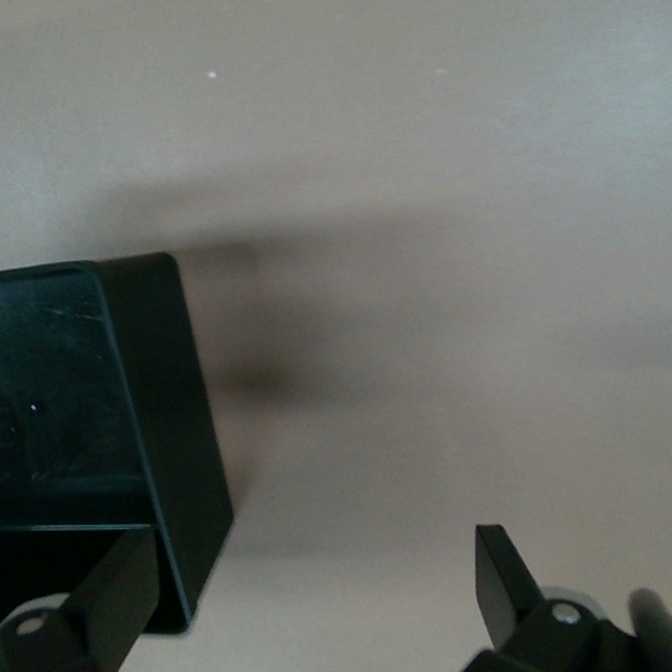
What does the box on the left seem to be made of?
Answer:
It seems to be made of plastic.
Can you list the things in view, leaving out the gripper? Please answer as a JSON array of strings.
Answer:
["black open box", "light greyish surface"]
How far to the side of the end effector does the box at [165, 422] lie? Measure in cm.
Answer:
left 9.9
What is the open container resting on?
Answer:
It is resting on a plain, light greyish surface.
